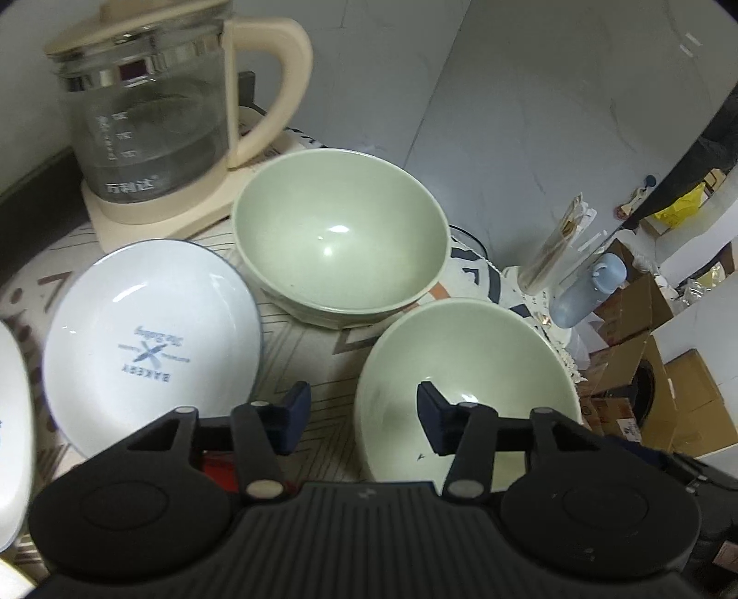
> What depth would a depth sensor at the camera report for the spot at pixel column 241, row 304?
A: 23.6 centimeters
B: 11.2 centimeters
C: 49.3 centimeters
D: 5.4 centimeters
A: 23.6 centimeters
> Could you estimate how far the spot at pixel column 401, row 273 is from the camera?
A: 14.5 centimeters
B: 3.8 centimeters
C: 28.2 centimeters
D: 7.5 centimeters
C: 28.2 centimeters
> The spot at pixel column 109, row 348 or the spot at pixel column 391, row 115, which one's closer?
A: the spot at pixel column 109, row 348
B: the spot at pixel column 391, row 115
A: the spot at pixel column 109, row 348
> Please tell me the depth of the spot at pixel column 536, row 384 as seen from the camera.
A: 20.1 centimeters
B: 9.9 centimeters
A: 20.1 centimeters
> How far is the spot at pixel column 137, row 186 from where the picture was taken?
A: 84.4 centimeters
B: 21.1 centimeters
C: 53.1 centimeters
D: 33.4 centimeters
B: 21.1 centimeters
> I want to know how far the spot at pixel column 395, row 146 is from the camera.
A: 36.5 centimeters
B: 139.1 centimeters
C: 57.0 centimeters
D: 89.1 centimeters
D: 89.1 centimeters
